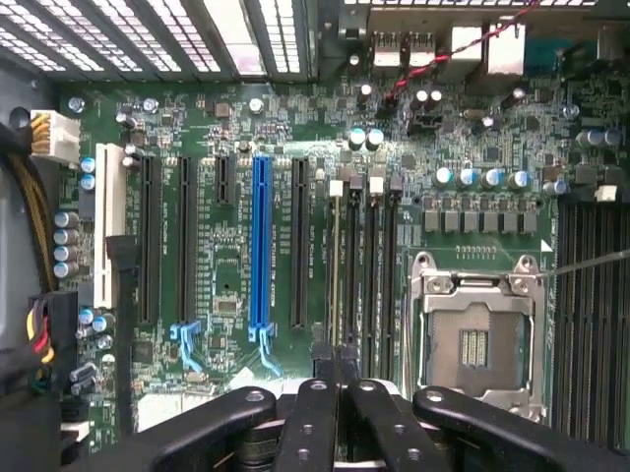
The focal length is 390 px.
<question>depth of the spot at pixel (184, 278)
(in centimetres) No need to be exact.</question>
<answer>21</answer>
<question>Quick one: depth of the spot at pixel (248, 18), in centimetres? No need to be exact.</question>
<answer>15</answer>
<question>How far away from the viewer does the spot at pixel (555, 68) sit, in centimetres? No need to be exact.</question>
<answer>21</answer>
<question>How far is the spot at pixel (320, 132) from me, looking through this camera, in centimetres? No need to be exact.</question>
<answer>21</answer>
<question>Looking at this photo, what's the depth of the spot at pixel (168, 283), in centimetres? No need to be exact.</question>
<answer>21</answer>
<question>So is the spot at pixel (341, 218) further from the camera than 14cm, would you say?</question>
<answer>Yes</answer>
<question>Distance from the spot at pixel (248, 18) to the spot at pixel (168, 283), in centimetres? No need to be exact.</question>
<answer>14</answer>
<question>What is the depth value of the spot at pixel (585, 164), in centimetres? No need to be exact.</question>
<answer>21</answer>
